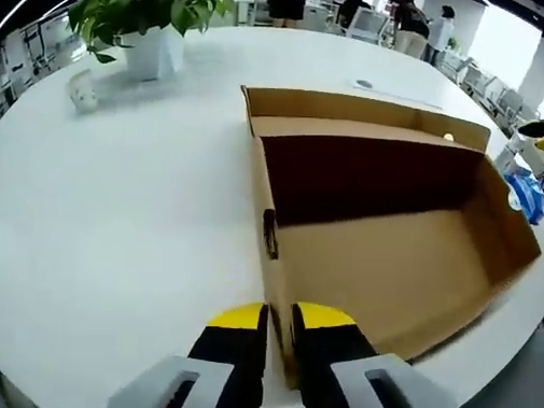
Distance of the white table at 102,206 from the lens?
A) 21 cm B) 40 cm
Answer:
A) 21 cm
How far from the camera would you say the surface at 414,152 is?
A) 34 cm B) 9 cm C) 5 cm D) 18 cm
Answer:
D) 18 cm
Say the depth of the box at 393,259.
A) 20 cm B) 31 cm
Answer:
A) 20 cm
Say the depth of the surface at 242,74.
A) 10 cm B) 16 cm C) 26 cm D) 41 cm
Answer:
D) 41 cm
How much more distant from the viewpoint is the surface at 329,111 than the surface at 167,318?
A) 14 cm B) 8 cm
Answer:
A) 14 cm
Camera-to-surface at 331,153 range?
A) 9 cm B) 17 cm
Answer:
B) 17 cm
